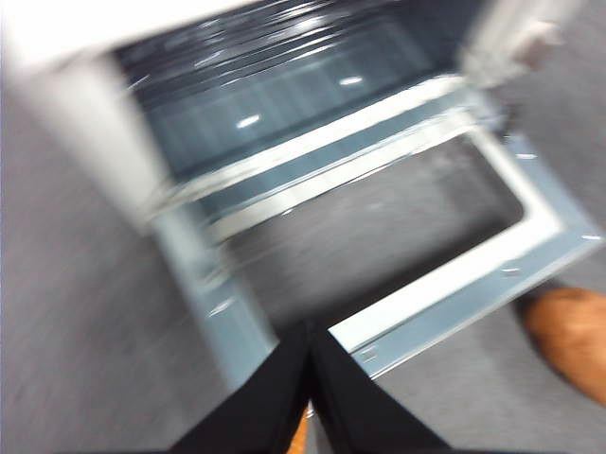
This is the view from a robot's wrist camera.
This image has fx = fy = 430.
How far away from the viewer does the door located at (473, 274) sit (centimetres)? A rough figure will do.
31 centimetres
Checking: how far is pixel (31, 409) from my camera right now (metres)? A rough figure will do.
0.29 metres
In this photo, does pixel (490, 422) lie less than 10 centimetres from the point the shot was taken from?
no
